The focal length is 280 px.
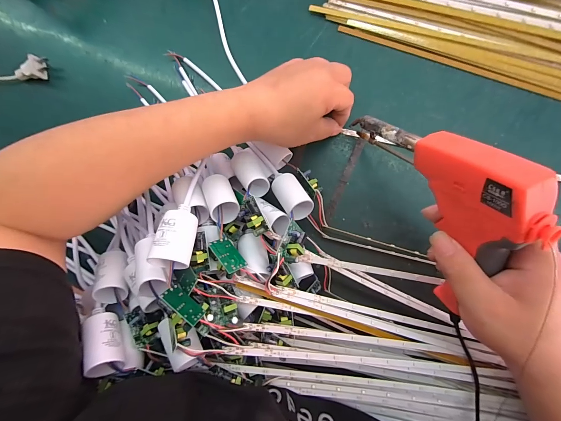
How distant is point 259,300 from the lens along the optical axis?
0.25 m

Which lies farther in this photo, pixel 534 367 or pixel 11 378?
pixel 534 367

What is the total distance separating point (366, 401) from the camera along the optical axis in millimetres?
272

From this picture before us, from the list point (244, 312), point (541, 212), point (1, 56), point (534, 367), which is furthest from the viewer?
point (1, 56)

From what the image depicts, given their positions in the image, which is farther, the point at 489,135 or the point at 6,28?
the point at 6,28

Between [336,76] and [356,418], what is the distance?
320 millimetres

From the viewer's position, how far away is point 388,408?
27.4cm

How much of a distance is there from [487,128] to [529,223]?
7.68 inches

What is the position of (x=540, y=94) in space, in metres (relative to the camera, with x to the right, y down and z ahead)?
(0.274, -0.122, 0.291)

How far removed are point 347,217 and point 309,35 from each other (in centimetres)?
22.0

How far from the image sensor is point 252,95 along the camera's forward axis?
0.23 m

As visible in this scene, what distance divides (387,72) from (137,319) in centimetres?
36.2

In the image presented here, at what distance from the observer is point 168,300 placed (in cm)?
21.2

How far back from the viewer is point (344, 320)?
25.3 centimetres

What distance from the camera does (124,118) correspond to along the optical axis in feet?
0.70

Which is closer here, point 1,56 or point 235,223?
point 235,223

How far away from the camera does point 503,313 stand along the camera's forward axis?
0.588ft

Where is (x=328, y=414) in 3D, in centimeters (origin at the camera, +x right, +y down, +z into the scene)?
(4.4, 19.1, 26.0)

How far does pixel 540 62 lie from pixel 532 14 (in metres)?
0.05

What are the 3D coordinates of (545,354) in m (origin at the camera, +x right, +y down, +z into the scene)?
(0.172, 0.094, 0.180)

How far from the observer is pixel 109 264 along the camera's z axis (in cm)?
25.2

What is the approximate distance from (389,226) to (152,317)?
0.26 metres

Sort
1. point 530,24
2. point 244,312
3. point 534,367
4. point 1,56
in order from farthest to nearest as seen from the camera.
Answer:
point 1,56 > point 530,24 > point 244,312 > point 534,367
